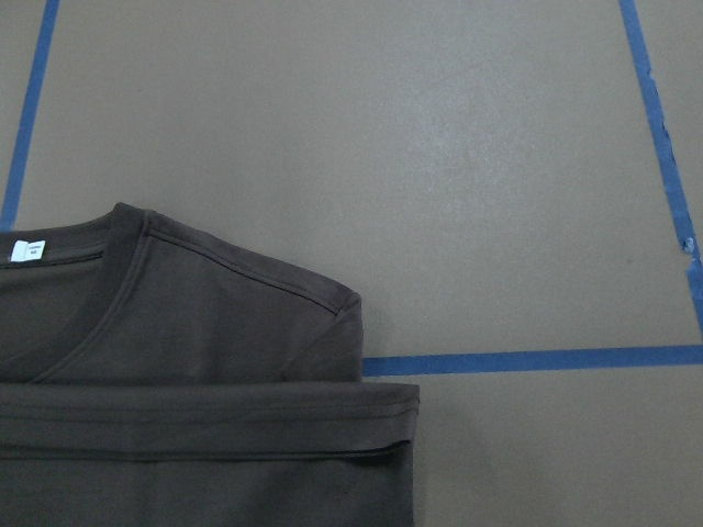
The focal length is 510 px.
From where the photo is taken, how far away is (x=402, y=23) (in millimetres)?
341

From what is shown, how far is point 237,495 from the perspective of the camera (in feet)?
0.823

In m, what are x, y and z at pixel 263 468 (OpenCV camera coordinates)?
(-0.045, 0.103, 0.254)

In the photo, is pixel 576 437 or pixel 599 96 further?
pixel 599 96

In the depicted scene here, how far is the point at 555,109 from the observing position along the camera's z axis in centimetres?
31.3

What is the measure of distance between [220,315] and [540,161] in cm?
20.6

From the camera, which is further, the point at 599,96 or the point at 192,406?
the point at 599,96

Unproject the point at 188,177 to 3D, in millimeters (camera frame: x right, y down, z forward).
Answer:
(-101, -52, 312)

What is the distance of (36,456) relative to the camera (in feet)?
0.860

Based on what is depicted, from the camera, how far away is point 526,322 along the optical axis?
27.2cm

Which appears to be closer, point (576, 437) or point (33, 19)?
point (576, 437)

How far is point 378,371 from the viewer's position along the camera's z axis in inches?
10.56

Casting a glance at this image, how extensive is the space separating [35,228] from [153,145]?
0.086 m

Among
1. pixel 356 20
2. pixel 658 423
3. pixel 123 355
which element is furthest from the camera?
pixel 356 20

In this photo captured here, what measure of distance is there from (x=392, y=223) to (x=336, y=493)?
0.481 ft

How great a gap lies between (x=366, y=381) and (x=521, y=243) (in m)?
0.116

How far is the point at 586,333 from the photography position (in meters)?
0.268

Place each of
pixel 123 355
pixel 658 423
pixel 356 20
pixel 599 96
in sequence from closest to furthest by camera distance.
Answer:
pixel 658 423
pixel 123 355
pixel 599 96
pixel 356 20

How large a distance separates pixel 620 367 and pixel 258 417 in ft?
0.616

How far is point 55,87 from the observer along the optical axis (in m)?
0.341

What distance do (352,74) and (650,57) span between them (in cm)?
19.0

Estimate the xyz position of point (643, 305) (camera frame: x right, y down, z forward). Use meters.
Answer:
(0.155, 0.023, 0.271)

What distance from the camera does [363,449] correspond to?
0.254 meters
